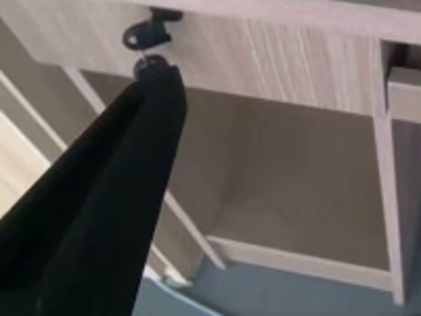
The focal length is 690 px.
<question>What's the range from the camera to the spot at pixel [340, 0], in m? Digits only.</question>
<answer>0.368</answer>
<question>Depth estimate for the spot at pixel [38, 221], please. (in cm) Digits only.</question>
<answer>9.8</answer>
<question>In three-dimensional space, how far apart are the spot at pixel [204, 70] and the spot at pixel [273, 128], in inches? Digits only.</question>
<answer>19.9</answer>
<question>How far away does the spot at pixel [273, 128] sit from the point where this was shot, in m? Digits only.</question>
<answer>1.007</answer>
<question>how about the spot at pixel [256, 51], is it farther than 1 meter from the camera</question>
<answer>no</answer>
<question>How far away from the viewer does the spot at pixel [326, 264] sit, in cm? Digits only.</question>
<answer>92.3</answer>
